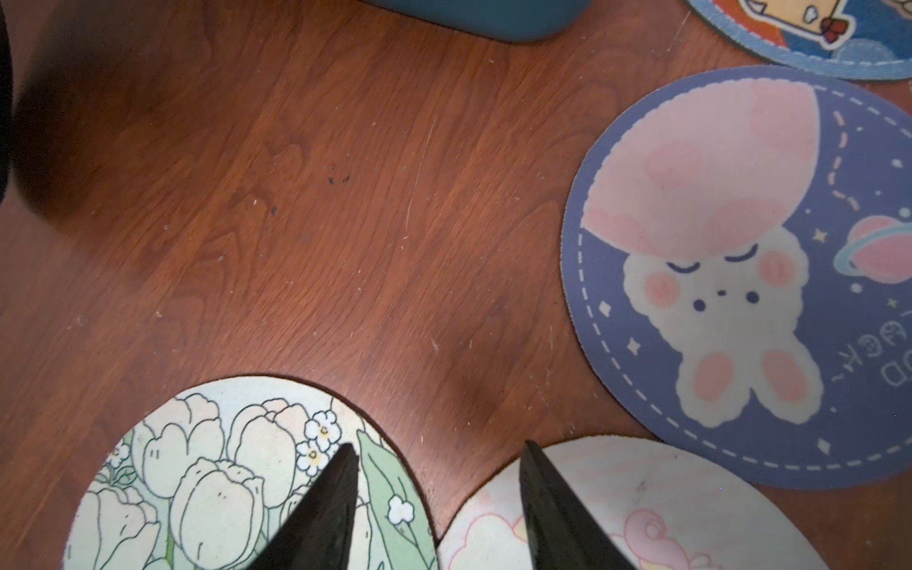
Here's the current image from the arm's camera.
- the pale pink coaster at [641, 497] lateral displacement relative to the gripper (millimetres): 83 to the right
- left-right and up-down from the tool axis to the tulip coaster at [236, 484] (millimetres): 96 to the left, 58 down
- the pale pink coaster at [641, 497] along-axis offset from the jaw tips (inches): 0.8
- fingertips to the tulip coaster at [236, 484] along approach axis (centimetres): 3.0
